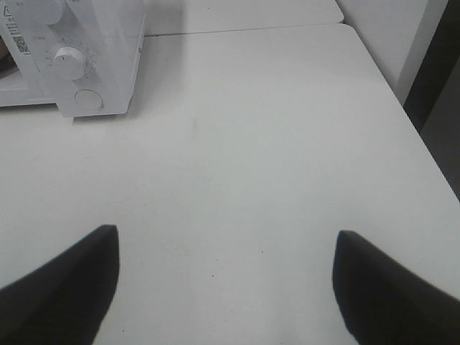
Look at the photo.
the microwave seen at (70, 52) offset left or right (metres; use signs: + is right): -0.184
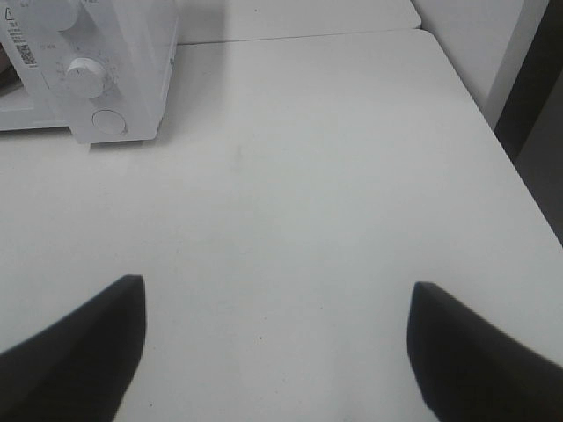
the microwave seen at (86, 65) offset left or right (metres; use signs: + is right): -0.184
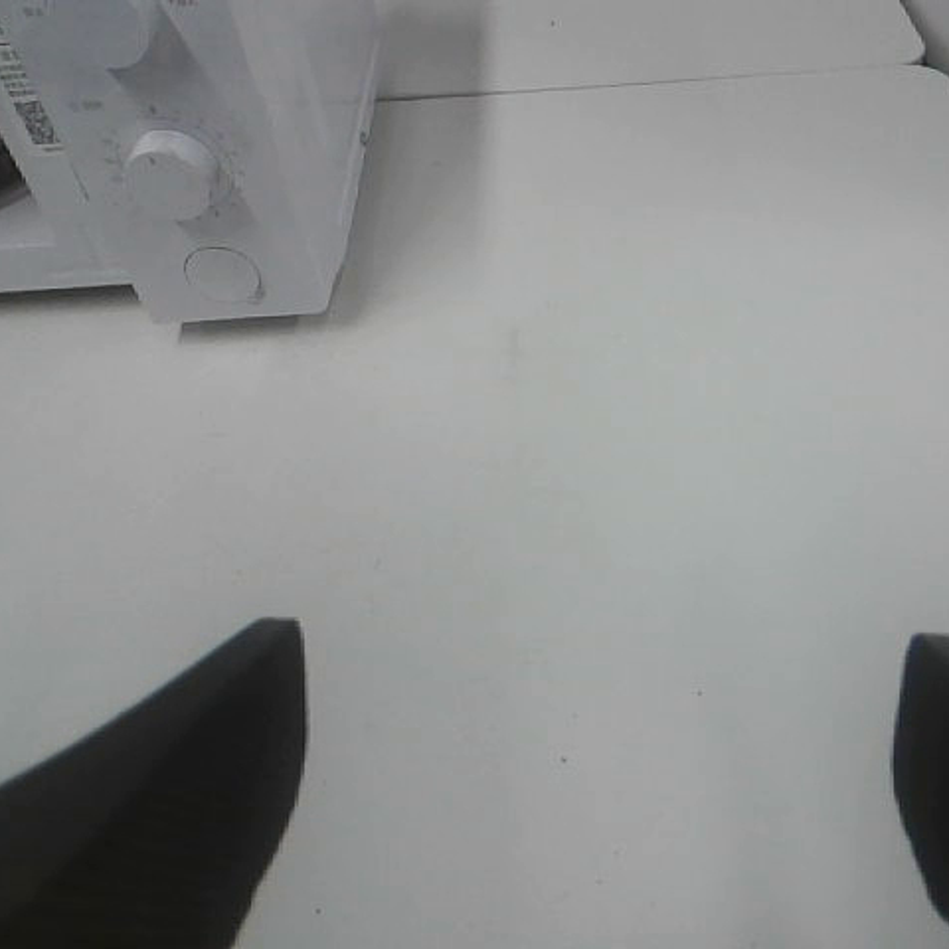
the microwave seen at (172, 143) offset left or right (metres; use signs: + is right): -0.184
